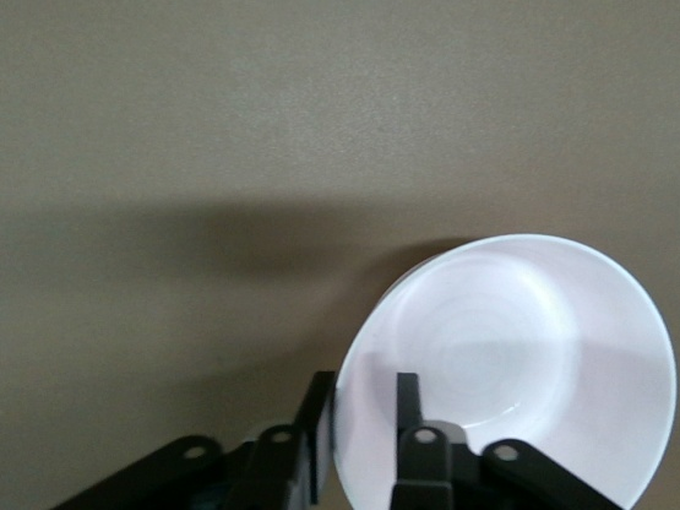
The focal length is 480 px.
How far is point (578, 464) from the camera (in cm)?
16.5
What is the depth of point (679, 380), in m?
0.213
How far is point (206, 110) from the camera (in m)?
0.166
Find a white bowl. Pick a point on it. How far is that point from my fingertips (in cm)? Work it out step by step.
Where the fingertips would meet: pixel (366, 400), depth ≈ 16.4 cm
White bowl: pixel (534, 343), depth ≈ 18.2 cm
Forward = object depth − fingertip depth = 18.2 − 16.4 = 1.8 cm
Right of the fingertips ≈ 6.4 cm
Down from the fingertips ≈ -1.5 cm
Distance = √(forward² + right² + down²) = √(1.8² + 6.4² + (-1.5)²) = 6.8 cm
